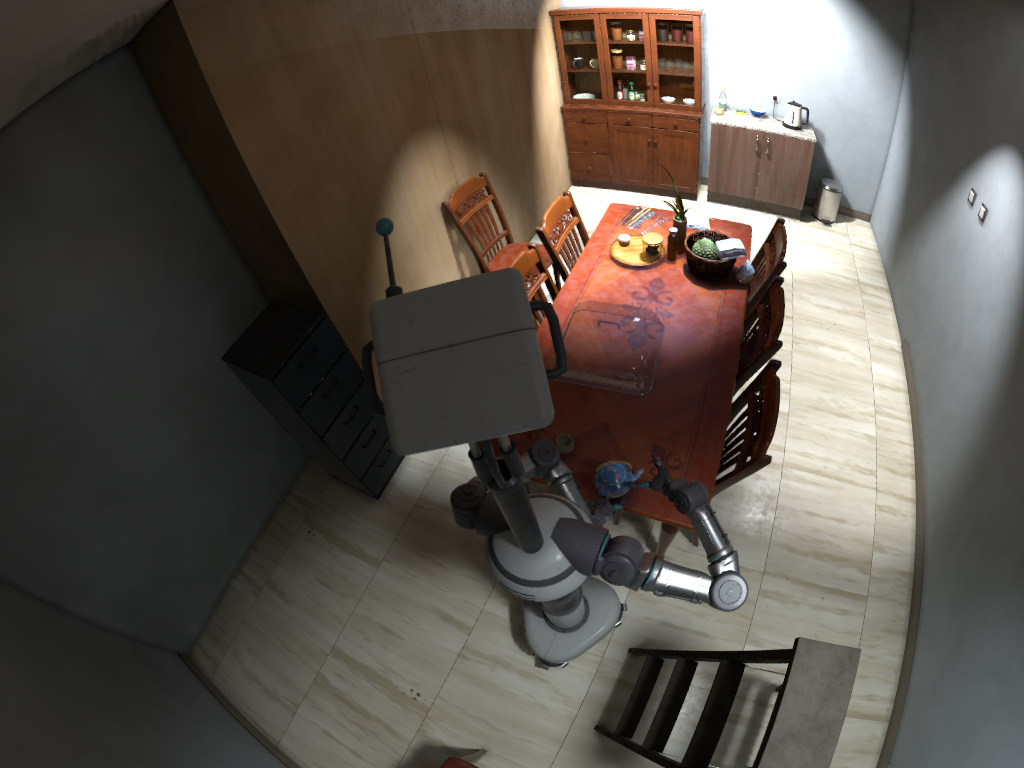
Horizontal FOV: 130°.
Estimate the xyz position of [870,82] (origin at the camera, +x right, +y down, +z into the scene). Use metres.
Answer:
(2.972, -2.499, 2.300)

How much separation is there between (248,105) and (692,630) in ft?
9.196

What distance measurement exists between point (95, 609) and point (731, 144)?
17.349 feet

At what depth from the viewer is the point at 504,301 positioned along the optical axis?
46.2cm

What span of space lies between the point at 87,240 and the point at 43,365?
20.78 inches

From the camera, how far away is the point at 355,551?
222.0 cm

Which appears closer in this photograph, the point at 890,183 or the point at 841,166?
the point at 890,183

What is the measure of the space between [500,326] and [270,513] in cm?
260.6

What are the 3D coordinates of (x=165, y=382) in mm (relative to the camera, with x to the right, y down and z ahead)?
(-1610, -7, 1672)

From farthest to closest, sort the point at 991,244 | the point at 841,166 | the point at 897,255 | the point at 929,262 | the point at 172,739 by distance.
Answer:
the point at 841,166
the point at 897,255
the point at 929,262
the point at 991,244
the point at 172,739

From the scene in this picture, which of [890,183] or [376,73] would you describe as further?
[890,183]

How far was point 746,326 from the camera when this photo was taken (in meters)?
1.864

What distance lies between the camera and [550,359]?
5.935 feet

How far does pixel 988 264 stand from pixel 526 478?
2.473 m

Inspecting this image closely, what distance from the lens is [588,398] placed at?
1656 millimetres

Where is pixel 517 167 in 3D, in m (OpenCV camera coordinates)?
(0.042, -1.656, 3.189)

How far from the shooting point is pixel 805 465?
204.4 cm

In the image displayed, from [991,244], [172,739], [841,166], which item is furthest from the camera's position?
[841,166]

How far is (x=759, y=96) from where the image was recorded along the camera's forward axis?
2.967 m

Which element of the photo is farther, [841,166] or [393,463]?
[841,166]

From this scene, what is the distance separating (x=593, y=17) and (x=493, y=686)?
4544mm

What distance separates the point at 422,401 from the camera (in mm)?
459

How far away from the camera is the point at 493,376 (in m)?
0.456
